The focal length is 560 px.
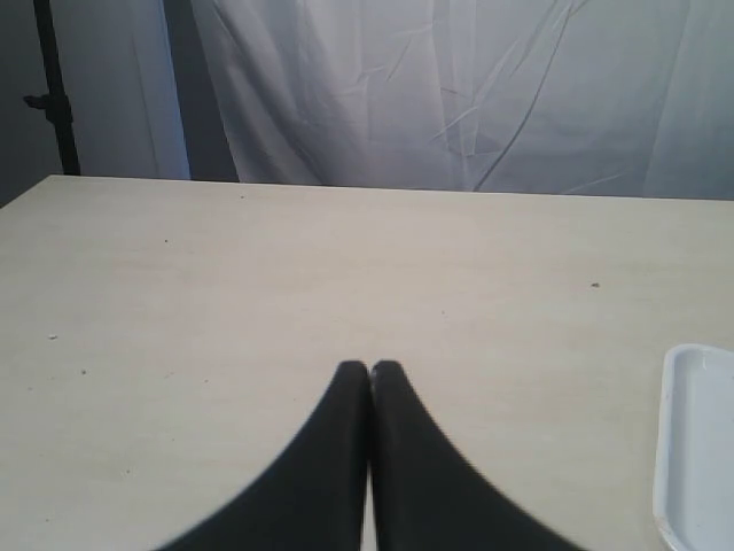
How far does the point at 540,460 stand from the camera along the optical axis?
0.340m

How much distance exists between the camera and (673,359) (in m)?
0.416

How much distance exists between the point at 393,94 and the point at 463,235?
29.5 cm

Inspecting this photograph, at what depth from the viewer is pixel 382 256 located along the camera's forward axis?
0.545m

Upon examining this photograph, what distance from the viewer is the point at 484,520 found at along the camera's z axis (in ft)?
0.211

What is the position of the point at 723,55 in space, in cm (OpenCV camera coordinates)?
(44.9, -24.4, 71.5)

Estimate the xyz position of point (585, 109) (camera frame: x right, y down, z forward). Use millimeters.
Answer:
(298, -190, 769)

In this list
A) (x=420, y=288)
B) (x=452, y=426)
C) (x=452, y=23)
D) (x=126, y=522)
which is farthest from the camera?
(x=452, y=23)

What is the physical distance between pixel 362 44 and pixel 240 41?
7.23 inches

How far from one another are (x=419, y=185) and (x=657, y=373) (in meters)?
0.491

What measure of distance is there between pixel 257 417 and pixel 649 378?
27.5 cm

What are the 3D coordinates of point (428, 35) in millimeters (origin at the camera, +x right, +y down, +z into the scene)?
(84, -284, 749)

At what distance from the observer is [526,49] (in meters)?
0.744

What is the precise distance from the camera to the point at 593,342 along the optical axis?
0.439m

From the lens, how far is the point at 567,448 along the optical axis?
0.349 m

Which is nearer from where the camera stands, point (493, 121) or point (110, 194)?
point (110, 194)

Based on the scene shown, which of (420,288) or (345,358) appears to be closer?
(345,358)

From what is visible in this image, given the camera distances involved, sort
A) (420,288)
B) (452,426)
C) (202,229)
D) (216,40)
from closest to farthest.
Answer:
(452,426), (420,288), (202,229), (216,40)

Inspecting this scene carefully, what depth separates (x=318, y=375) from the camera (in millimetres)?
399

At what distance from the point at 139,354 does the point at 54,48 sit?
494 millimetres

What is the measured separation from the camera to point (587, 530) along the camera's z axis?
11.86 inches

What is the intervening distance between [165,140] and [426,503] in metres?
1.005

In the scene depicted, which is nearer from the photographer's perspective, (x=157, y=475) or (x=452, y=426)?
(x=157, y=475)
